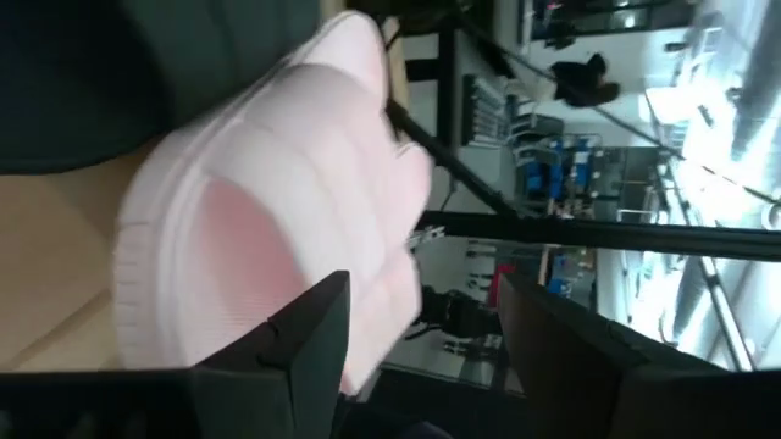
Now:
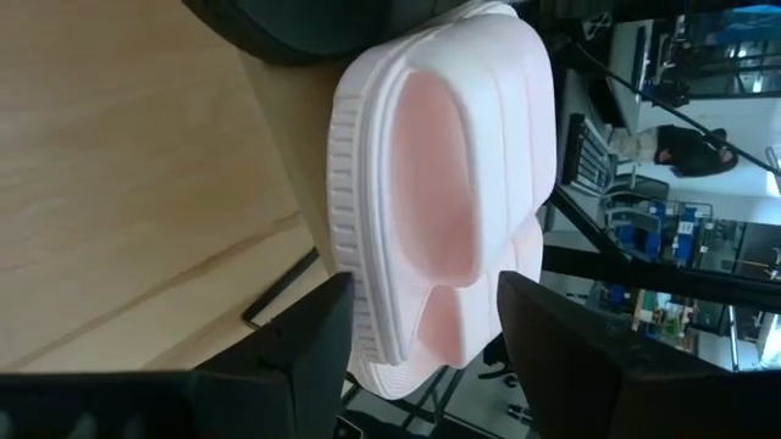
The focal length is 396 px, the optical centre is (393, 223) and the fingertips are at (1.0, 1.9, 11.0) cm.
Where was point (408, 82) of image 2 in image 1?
[205, 192]
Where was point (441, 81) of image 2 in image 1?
[242, 191]
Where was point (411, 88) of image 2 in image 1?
[211, 196]
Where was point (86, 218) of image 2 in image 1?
out of view
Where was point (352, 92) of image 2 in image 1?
[136, 218]
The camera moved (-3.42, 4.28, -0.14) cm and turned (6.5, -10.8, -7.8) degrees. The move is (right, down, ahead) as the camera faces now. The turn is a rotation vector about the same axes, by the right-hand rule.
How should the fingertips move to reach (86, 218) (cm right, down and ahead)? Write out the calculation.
In image 1: out of view, so can't triangulate
Depth by eye ≈ 22.6 cm
Right of the camera ≈ -17.8 cm
Down from the camera ≈ -0.3 cm
From the fingertips = (right, down, depth) - fingertips = (-17.8, -0.3, 22.6) - (1.0, 1.9, 11.0) = (-18.8, -2.2, 11.6) cm
If I closed now, would that point be between the fingertips? no
